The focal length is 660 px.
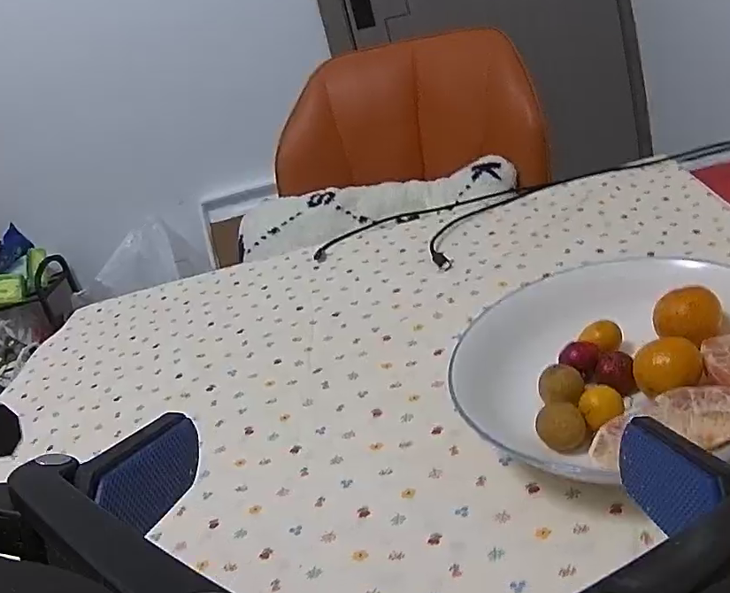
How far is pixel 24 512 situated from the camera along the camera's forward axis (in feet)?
0.257

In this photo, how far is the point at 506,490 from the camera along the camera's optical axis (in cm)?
32.4

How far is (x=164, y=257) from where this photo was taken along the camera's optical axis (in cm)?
177.3

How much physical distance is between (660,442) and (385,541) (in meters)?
0.233

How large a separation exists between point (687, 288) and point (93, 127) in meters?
1.866

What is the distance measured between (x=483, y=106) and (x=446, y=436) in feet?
2.450

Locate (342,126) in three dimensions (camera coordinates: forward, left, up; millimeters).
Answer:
(1116, 40, 293)

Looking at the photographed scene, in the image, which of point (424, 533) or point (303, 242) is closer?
point (424, 533)

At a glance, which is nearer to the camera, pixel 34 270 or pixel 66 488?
pixel 66 488

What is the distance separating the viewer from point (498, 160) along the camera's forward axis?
0.958m

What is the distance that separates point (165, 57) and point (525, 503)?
178.2 centimetres

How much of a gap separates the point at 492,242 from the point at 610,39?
1.455 meters

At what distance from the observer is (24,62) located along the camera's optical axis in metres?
1.749

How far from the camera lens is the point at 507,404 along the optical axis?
36.9cm

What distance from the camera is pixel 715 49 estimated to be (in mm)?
1289

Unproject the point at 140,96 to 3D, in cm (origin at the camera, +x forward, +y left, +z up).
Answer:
(181.3, 67.0, 58.2)

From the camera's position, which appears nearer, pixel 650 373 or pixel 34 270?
pixel 650 373

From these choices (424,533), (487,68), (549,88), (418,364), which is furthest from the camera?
(549,88)

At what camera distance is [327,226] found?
1.029 m

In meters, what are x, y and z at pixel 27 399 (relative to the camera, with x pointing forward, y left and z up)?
(0.559, 0.317, -0.099)

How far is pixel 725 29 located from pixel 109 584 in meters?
1.539

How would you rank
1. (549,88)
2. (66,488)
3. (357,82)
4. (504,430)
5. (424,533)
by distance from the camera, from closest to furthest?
(66,488) → (424,533) → (504,430) → (357,82) → (549,88)

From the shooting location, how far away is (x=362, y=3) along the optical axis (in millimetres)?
1705
